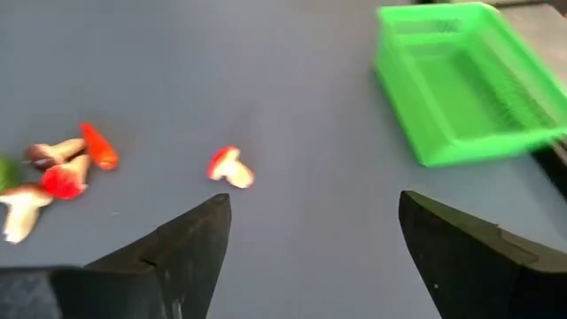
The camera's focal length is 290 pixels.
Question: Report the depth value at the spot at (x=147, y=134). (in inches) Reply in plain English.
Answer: Around 9.7 inches.

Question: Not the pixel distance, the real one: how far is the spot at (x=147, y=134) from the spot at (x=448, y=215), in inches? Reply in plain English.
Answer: Straight line: 9.2 inches.

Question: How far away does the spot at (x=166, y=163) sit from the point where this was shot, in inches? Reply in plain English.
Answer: It's about 9.2 inches away.

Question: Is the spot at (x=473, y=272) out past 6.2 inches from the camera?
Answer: No

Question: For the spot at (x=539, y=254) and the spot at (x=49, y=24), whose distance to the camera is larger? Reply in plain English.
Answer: The spot at (x=49, y=24) is the more distant one.

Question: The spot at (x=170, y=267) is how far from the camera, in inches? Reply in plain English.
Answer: It's about 2.5 inches away.

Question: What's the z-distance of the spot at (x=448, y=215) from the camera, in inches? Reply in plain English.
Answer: Somewhere near 3.2 inches.

